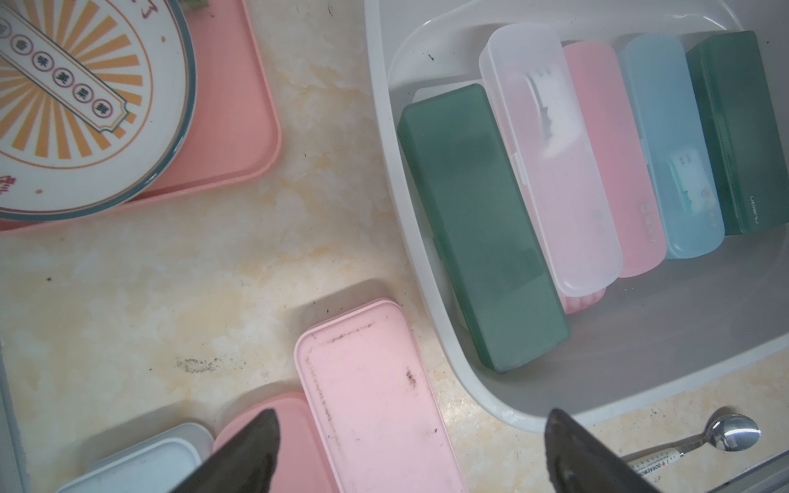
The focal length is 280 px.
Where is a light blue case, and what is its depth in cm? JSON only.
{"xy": [653, 64], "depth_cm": 25.9}
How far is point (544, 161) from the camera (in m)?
0.222
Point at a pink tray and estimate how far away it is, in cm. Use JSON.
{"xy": [231, 148], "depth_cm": 22.5}
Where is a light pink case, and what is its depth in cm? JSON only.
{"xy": [593, 64], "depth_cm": 25.1}
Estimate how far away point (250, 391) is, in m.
0.220
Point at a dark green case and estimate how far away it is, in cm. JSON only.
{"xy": [448, 130], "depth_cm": 20.2}
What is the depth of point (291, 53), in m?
0.238
